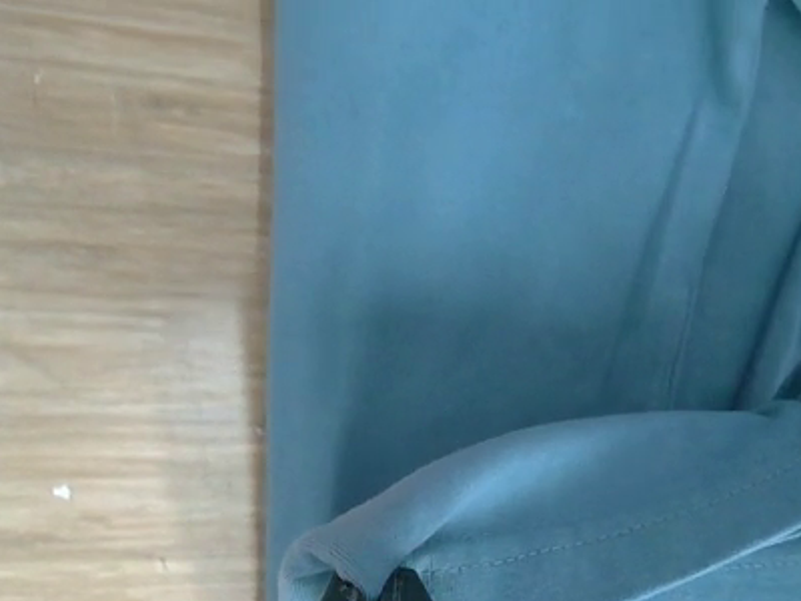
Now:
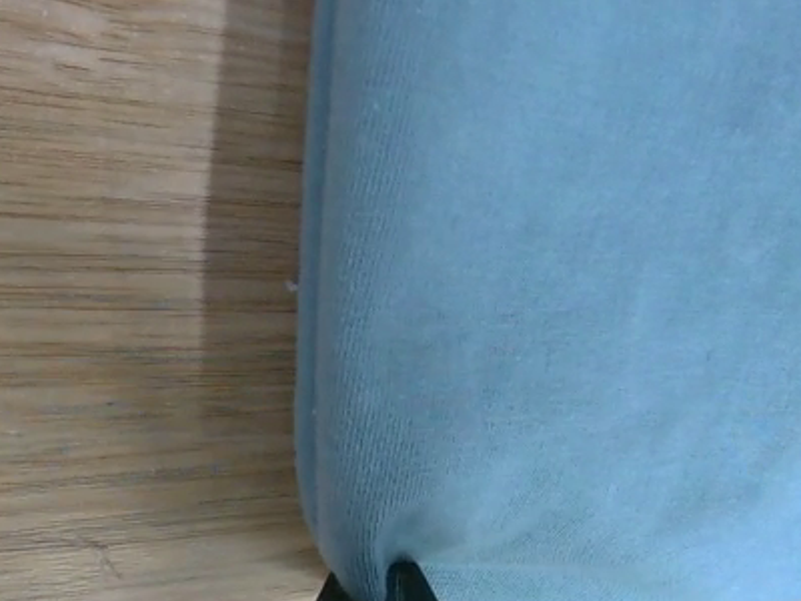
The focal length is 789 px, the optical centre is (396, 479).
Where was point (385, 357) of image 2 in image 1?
[307, 468]
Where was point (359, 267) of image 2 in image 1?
[289, 424]
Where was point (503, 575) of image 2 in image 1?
hidden
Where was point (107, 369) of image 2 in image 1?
[164, 471]
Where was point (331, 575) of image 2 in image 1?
on the gripper
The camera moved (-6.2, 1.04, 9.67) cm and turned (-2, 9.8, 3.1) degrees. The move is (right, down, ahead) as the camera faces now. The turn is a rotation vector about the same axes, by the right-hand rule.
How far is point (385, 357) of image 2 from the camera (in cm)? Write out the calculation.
Same point in image 1: (307, 468)
Lens distortion: small
Without the rotation = (307, 468) rotated by (2, -9.8, -3.1) degrees = (165, 448)
Disparity in x = 165 - 385 = -220 px
Pixels from centre = 165 - 396 = -231 px
Depth = (focal length · move right - pixels from centre · move ahead) / disparity = (789 · (-6.2) - (-231) · 9.67) / (-220) = (-4891.8 - (-2233.77)) / (-220) = -2658.03 / (-220) = 12.1 cm
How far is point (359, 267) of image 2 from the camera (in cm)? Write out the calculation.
Same point in image 1: (289, 424)
Lens distortion: small
Without the rotation = (289, 424) rotated by (2, -9.8, -3.1) degrees = (143, 403)
Disparity in x = 143 - 359 = -216 px
Pixels from centre = 143 - 396 = -253 px
Depth = (focal length · move right - pixels from centre · move ahead) / disparity = (789 · (-6.2) - (-253) · 9.67) / (-216) = (-4891.8 - (-2446.51)) / (-216) = -2445.29 / (-216) = 11.3 cm
